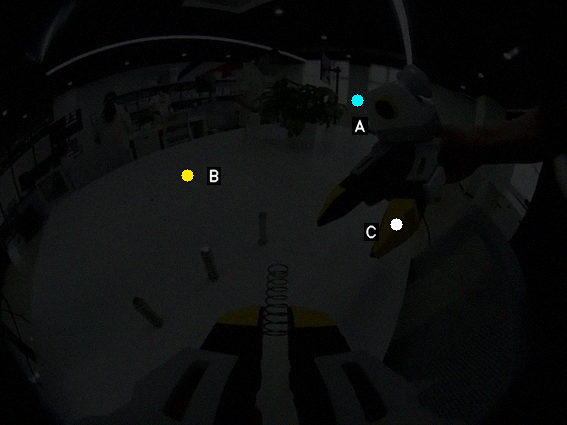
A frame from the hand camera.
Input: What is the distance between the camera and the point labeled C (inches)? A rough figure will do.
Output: 4 inches
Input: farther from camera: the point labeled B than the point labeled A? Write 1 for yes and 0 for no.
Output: 0
